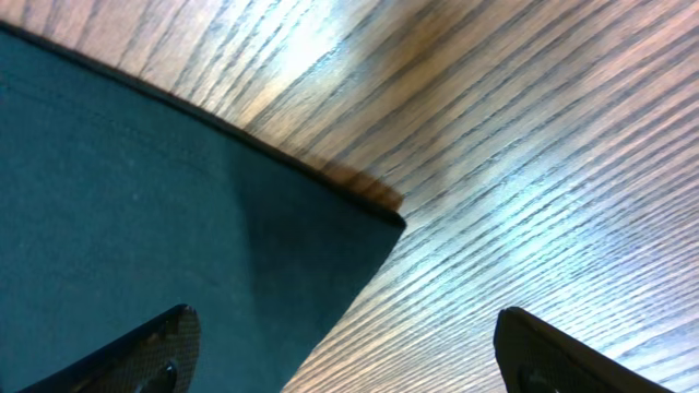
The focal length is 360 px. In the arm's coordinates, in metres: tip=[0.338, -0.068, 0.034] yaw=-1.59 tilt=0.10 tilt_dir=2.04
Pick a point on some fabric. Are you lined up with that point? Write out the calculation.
Fabric: pixel (161, 216)
Spot straight below the gripper: (356, 237)
Offset right in the picture ≈ -0.078 m
Offset up in the picture ≈ 0.003 m
Picture right, in the arm's axes = (cos(yaw), sin(yaw)) = (cos(-1.59), sin(-1.59)) = (-0.019, -1.000)
Picture up, in the arm's axes = (-sin(yaw), cos(yaw)) = (1.000, -0.019)
Move = offset right × picture right + offset up × picture up = -0.078 × (-0.019, -1.000) + 0.003 × (1.000, -0.019) = (0.004, 0.078) m
Target = tip + move = (0.338, -0.068) + (0.004, 0.078) = (0.342, 0.010) m
Distance to move = √(0.004² + 0.078²) = 0.078 m
Lined up (within 0.02 m)? 0.078 ≥ 0.02, so no
